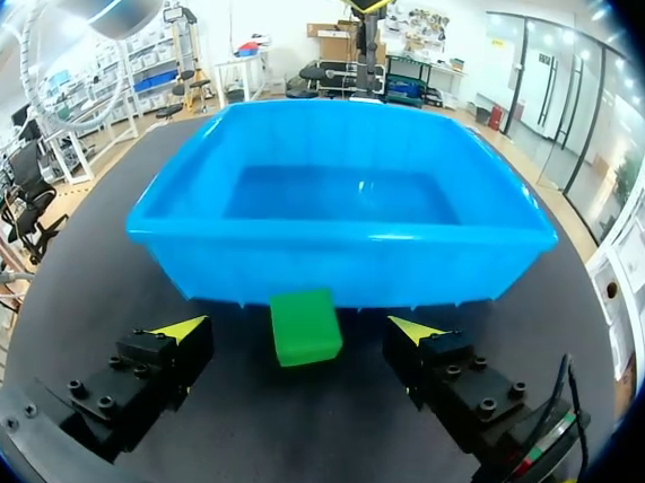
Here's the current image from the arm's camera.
viewer distance to the spot at (310, 152): 0.23 m
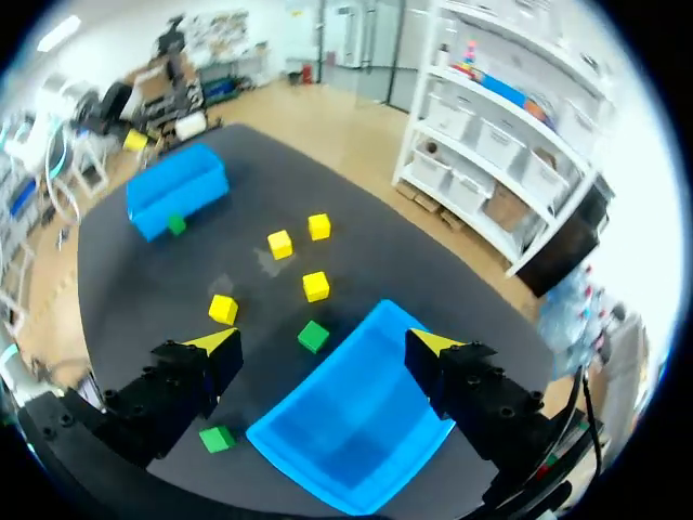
viewer distance to the spot at (149, 252): 0.36 m
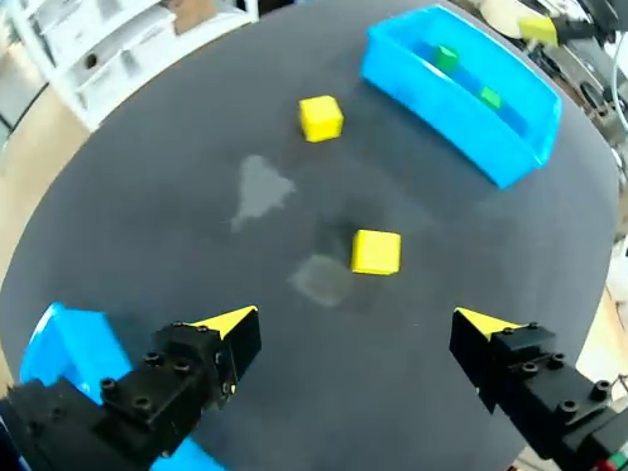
viewer distance to the spot at (315, 179): 0.24 m
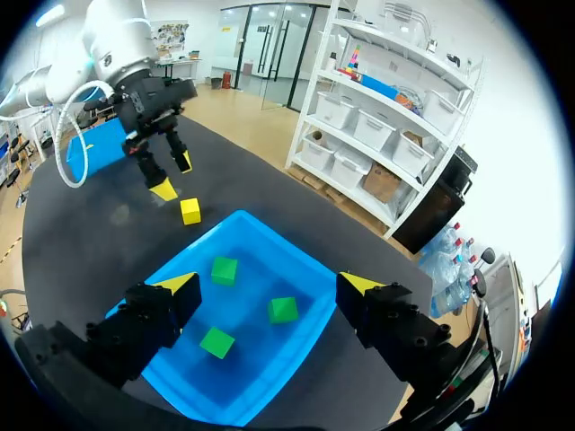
viewer distance to the spot at (274, 126): 2.37 m
